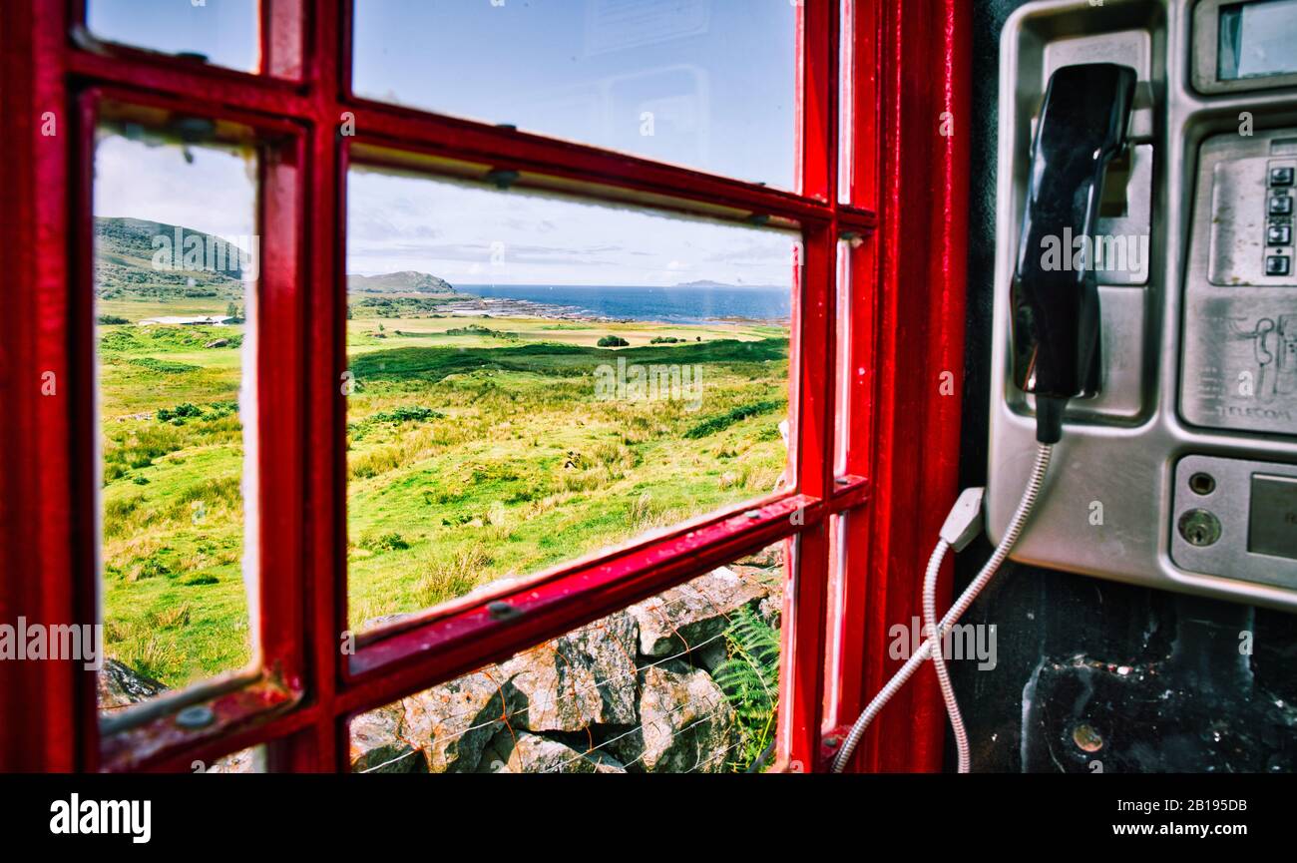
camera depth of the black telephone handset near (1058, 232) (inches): 22
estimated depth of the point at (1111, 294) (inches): 23
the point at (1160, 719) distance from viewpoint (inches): 24
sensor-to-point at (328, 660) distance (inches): 16
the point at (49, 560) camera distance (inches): 15
